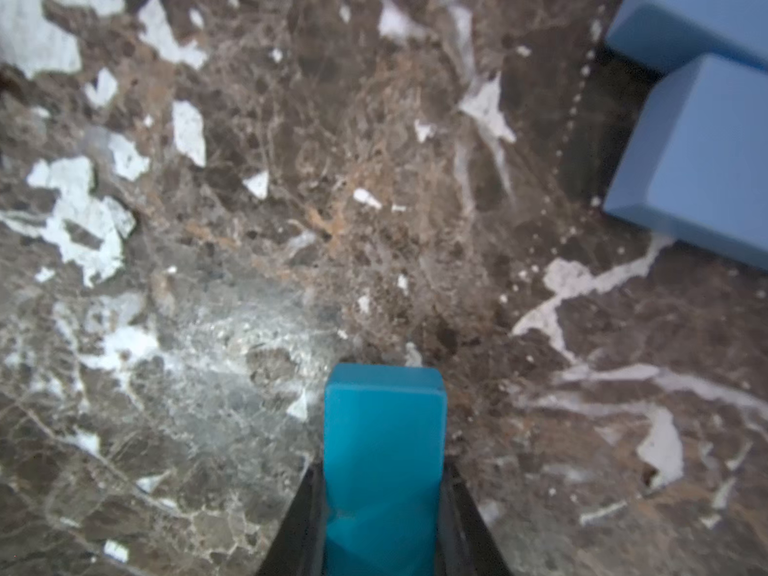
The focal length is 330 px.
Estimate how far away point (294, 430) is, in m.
0.099
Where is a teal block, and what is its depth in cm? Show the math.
Location: (384, 403)
Edges: (325, 476), (440, 478)
Apparent size = √((440 − 325)² + (478 − 476)²) = 115 px
True size ≈ 2.8 cm
Distance = focal length × true size ÷ apparent size = 330 × 2.8 ÷ 115 = 8.0 cm
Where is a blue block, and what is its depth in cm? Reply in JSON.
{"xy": [734, 175], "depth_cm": 6.7}
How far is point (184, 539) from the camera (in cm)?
10.8
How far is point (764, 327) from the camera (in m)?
0.085
